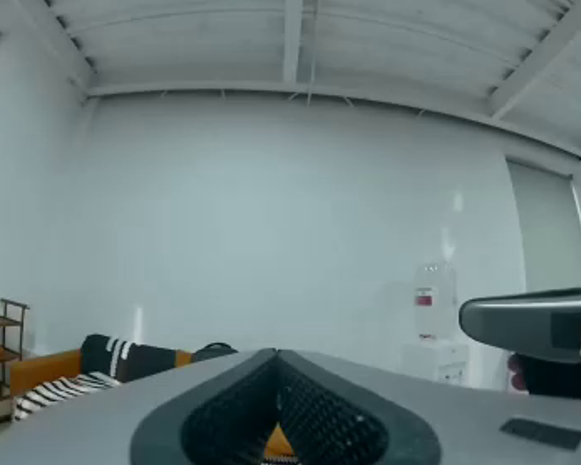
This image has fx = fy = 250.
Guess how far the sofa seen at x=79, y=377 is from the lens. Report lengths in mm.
about 1238 mm
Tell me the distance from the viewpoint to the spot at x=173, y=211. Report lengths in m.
about 1.750 m
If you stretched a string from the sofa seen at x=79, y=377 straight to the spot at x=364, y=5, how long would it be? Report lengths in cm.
about 313.7 cm
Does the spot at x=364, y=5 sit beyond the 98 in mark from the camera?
no
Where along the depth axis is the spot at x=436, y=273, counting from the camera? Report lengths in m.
about 1.465 m
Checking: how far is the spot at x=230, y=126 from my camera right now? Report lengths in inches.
about 77.0 in
